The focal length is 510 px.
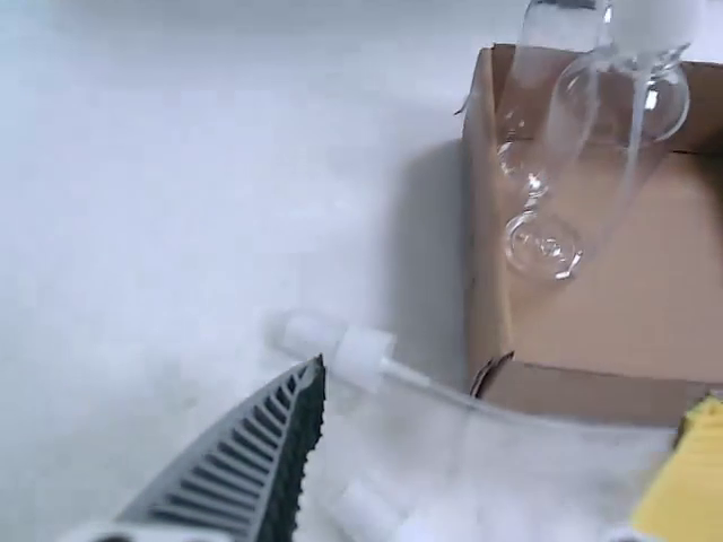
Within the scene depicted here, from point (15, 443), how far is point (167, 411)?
0.053 metres

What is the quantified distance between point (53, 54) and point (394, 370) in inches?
11.06

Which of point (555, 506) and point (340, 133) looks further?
point (340, 133)

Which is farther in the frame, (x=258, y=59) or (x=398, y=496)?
(x=258, y=59)

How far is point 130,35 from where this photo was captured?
0.321 m

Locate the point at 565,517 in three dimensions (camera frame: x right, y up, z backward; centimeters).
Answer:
(7.6, -9.1, -19.0)

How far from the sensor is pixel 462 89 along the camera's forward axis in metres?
0.312

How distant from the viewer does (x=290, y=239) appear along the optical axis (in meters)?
0.249

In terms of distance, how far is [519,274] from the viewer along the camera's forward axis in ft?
0.826

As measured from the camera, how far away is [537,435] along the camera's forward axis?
0.672ft

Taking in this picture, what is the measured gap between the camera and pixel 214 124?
285 millimetres

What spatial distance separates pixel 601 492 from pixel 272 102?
9.97 inches

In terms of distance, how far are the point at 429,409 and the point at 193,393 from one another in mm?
96

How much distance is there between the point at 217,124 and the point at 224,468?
23.6cm

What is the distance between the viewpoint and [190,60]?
0.312 m

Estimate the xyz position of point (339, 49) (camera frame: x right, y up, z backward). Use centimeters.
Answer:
(-1.4, 14.1, -32.2)

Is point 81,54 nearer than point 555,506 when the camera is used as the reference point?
No

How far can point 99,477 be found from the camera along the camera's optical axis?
0.189m

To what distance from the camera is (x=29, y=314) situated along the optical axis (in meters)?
0.220

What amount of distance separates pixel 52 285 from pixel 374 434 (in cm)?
15.7

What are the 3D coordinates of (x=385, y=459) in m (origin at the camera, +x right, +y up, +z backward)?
(0.009, -0.072, -0.197)
